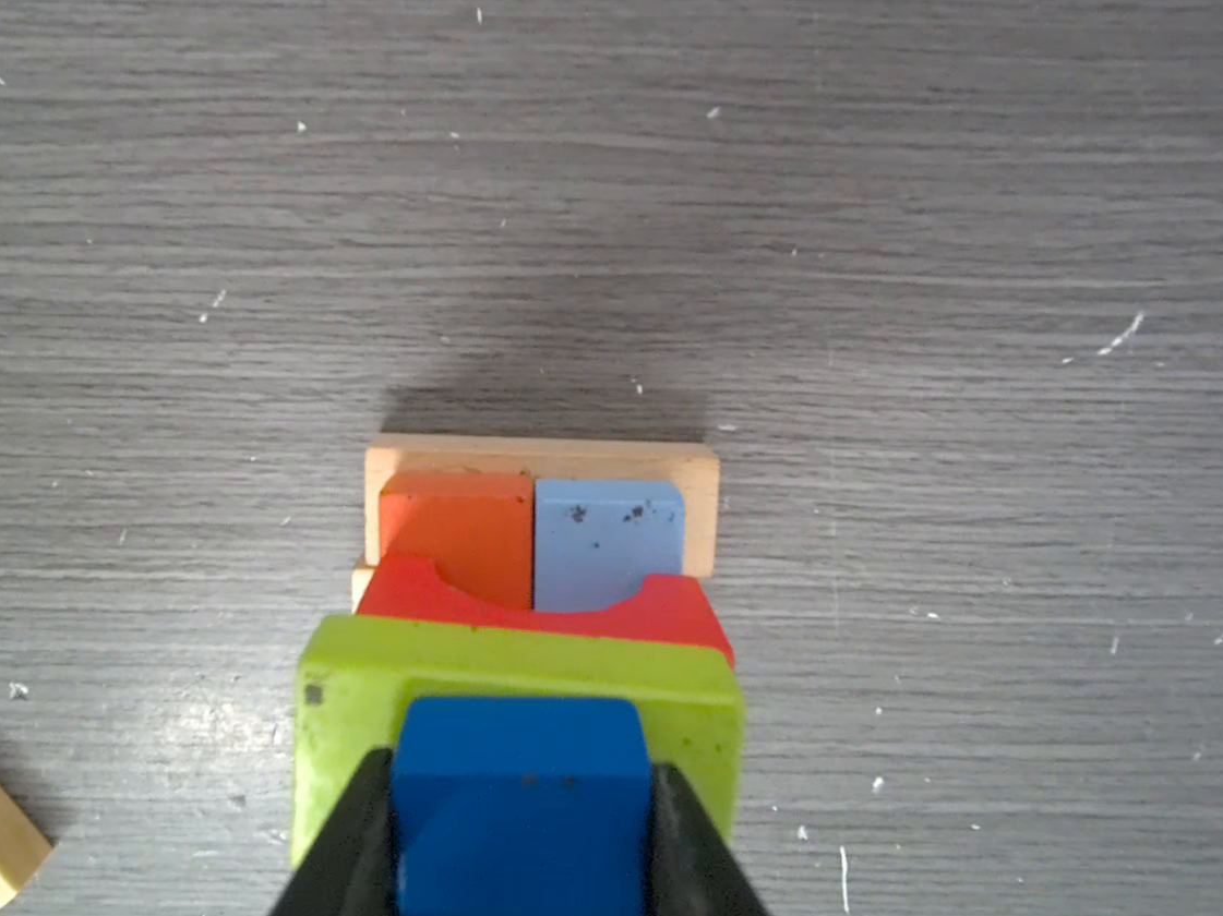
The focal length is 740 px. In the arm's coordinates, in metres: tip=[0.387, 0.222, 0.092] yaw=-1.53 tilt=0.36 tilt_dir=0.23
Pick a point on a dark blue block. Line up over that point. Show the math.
Dark blue block: pixel (519, 775)
Spot straight below the gripper: (528, 795)
Error right in the image: about -0.001 m
Error up in the image: about 0.010 m
Image right, in the arm's axes = (cos(yaw), sin(yaw)) = (cos(-1.53), sin(-1.53)) = (0.041, -0.999)
Image up, in the arm's axes = (-sin(yaw), cos(yaw)) = (0.999, 0.041)
Move = error right * image right + error up * image up = -0.001 * (0.041, -0.999) + 0.010 * (0.999, 0.041) = (0.010, 0.001) m
Goal = tip + move = (0.387, 0.222) + (0.010, 0.001) = (0.397, 0.223) m
Length of the move = sqrt(0.010^2 + 0.001^2) = 0.010 m
Lined up already (within 0.02 m)? 0.010 < 0.02, so yes
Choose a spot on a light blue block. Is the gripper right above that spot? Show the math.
Light blue block: pixel (607, 521)
Spot straight below the gripper: (528, 795)
Error right in the image: about 0.011 m
Error up in the image: about 0.019 m
Image right, in the arm's axes = (cos(yaw), sin(yaw)) = (cos(-1.53), sin(-1.53)) = (0.041, -0.999)
Image up, in the arm's axes = (-sin(yaw), cos(yaw)) = (0.999, 0.041)
Move = error right * image right + error up * image up = 0.011 * (0.041, -0.999) + 0.019 * (0.999, 0.041) = (0.019, -0.010) m
Goal = tip + move = (0.387, 0.222) + (0.019, -0.010) = (0.406, 0.212) m
Length of the move = sqrt(0.019^2 + (-0.010)^2) = 0.021 m
Lined up (within 0.02 m)? 0.021 >= 0.02, so no
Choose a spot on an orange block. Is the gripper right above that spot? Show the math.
Orange block: pixel (460, 521)
Spot straight below the gripper: (528, 795)
Error right in the image: about -0.017 m
Error up in the image: about 0.019 m
Image right, in the arm's axes = (cos(yaw), sin(yaw)) = (cos(-1.53), sin(-1.53)) = (0.041, -0.999)
Image up, in the arm's axes = (-sin(yaw), cos(yaw)) = (0.999, 0.041)
Move = error right * image right + error up * image up = -0.017 * (0.041, -0.999) + 0.019 * (0.999, 0.041) = (0.018, 0.018) m
Goal = tip + move = (0.387, 0.222) + (0.018, 0.018) = (0.405, 0.240) m
Length of the move = sqrt(0.018^2 + 0.018^2) = 0.025 m
Lined up (within 0.02 m)? 0.025 >= 0.02, so no
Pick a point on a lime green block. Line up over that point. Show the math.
Lime green block: pixel (373, 662)
Spot straight below the gripper: (528, 795)
Error right in the image: about -0.022 m
Error up in the image: about 0.013 m
Image right, in the arm's axes = (cos(yaw), sin(yaw)) = (cos(-1.53), sin(-1.53)) = (0.041, -0.999)
Image up, in the arm's axes = (-sin(yaw), cos(yaw)) = (0.999, 0.041)
Move = error right * image right + error up * image up = -0.022 * (0.041, -0.999) + 0.013 * (0.999, 0.041) = (0.012, 0.023) m
Goal = tip + move = (0.387, 0.222) + (0.012, 0.023) = (0.399, 0.245) m
Length of the move = sqrt(0.012^2 + 0.023^2) = 0.026 m
Lined up already (within 0.02 m)? 0.026 >= 0.02, so no
